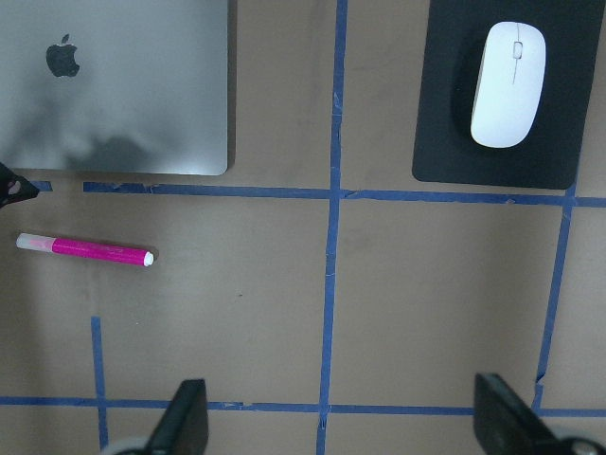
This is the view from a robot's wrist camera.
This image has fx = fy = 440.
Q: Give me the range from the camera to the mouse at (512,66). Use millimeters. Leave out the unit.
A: 394
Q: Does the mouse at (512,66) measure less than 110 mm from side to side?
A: Yes
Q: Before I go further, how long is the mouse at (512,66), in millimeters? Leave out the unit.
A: 112
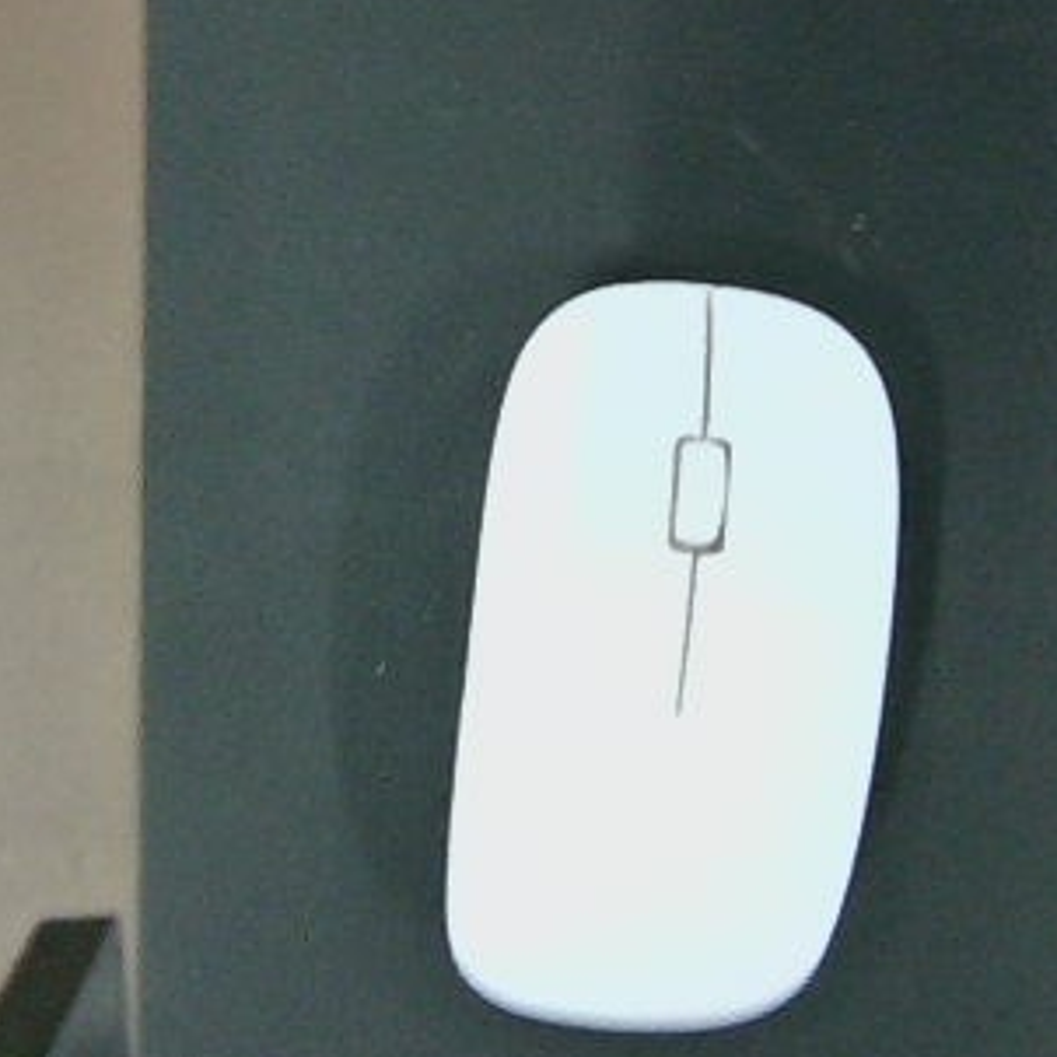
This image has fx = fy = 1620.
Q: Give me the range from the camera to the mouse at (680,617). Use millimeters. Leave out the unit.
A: 217
